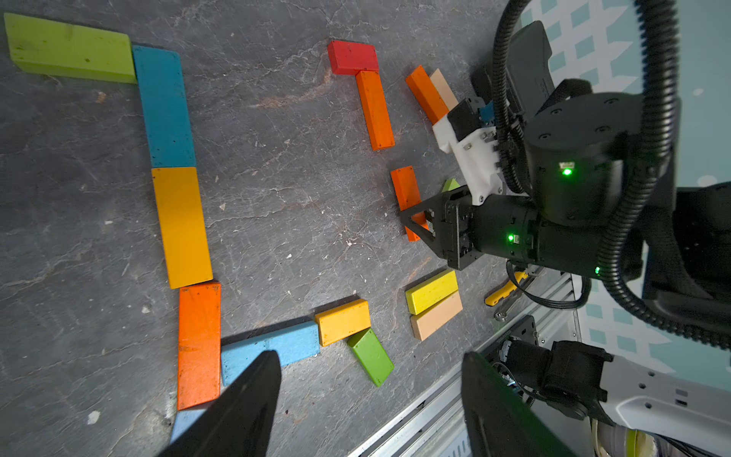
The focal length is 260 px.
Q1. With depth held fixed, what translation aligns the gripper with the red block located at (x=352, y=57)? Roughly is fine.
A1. left by 0.02 metres, up by 0.11 metres

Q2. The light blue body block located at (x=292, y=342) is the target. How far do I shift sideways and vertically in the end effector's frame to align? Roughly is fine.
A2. left by 0.07 metres, down by 0.12 metres

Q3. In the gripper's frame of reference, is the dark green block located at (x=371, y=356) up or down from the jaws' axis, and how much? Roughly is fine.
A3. down by 0.17 metres

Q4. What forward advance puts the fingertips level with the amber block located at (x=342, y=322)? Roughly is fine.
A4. 0.14 metres

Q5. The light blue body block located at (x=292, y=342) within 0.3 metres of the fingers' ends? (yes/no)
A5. yes

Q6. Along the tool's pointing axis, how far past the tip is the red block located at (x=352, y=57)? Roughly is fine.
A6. 0.29 metres

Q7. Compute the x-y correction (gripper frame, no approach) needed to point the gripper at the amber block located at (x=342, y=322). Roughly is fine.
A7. left by 0.03 metres, down by 0.13 metres

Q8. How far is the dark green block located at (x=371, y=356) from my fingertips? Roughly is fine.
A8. 0.22 metres

